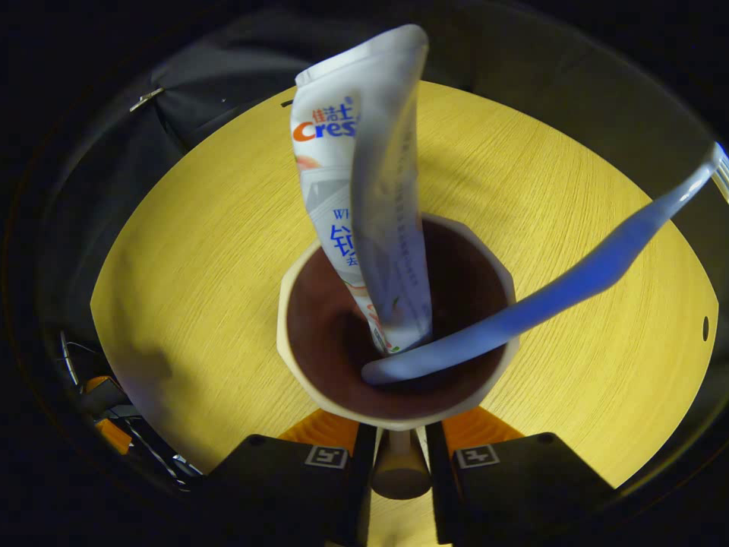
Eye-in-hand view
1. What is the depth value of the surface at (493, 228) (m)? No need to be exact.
0.19m
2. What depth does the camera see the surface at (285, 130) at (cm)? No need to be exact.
28cm
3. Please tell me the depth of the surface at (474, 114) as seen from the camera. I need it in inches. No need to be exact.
10in
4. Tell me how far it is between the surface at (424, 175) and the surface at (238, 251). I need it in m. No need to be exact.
0.20m
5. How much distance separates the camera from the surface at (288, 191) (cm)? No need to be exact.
24cm
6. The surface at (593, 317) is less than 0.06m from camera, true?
no
